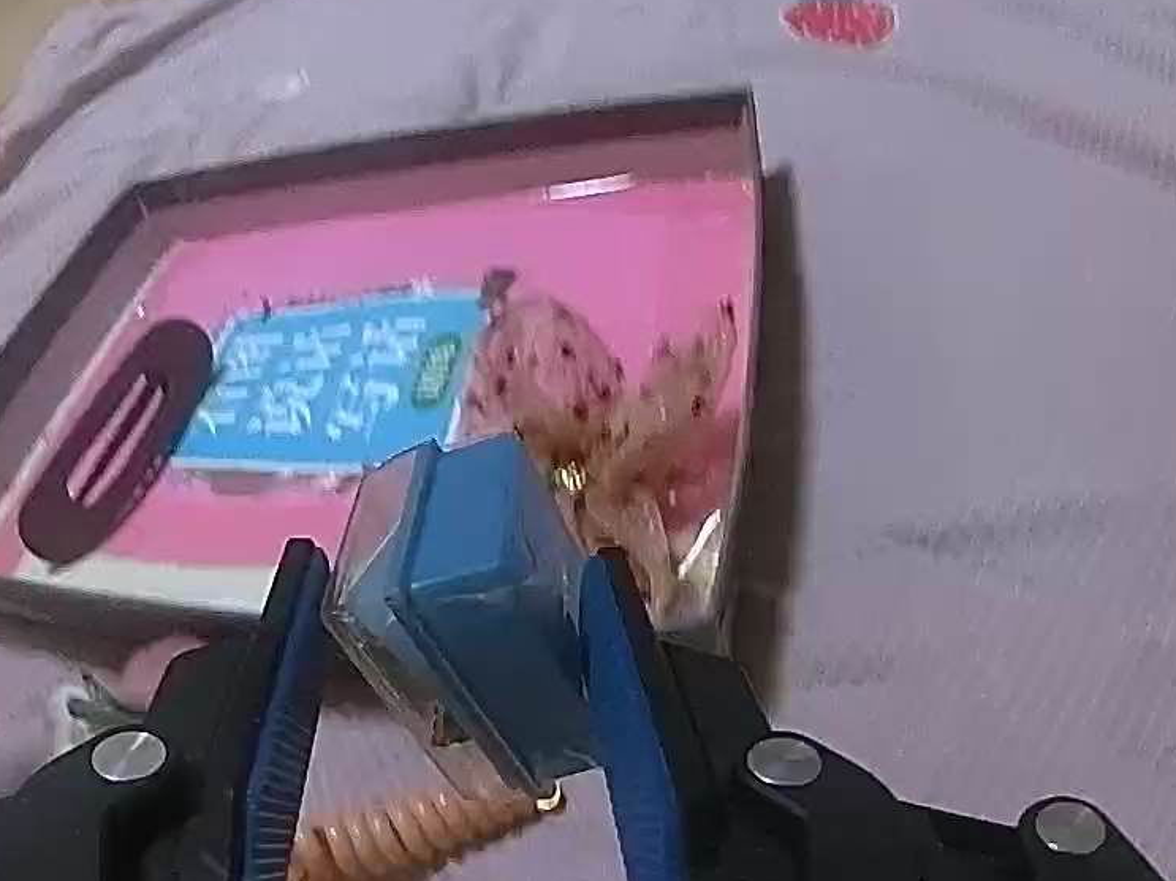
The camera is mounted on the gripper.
1. A point one quarter of the way from the pink sequined bow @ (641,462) toward the maroon oval hair clip lies on which side of the pink sequined bow, right or left?
Left.
2. Which direction, left or right, would the maroon oval hair clip need to go to end up on the other side of the pink sequined bow as seen by the camera?
Right.
